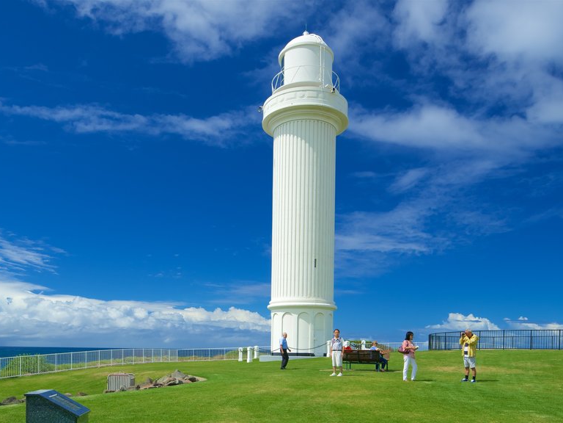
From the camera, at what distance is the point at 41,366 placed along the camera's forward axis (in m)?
29.8

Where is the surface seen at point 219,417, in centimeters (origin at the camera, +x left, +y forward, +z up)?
(137, 1286, -454)

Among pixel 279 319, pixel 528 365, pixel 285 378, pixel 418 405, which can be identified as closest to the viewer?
pixel 418 405

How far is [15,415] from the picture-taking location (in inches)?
525

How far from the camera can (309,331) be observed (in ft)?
106

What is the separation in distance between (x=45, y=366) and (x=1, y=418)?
18.4m

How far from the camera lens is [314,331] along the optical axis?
3253cm

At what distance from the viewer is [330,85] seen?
35035 mm

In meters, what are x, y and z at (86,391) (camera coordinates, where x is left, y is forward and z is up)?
(7.78, 23.08, -7.16)

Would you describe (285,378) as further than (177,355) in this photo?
No

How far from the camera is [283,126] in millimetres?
34964

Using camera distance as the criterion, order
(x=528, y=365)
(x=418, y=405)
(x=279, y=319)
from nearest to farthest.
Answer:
(x=418, y=405)
(x=528, y=365)
(x=279, y=319)

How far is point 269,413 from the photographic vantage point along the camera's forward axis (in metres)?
13.3

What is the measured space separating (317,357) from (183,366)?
7.64 m

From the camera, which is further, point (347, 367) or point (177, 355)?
point (177, 355)

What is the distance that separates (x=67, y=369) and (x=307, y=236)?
1486 cm

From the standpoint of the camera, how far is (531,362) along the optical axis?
24457mm

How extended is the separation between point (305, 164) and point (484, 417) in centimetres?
2237

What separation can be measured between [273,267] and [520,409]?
21046 mm

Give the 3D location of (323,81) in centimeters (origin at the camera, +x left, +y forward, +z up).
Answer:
(-254, 3540, 787)

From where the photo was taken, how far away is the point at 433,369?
22651mm

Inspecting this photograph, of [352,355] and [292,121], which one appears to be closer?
[352,355]

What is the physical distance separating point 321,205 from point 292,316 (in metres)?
6.56
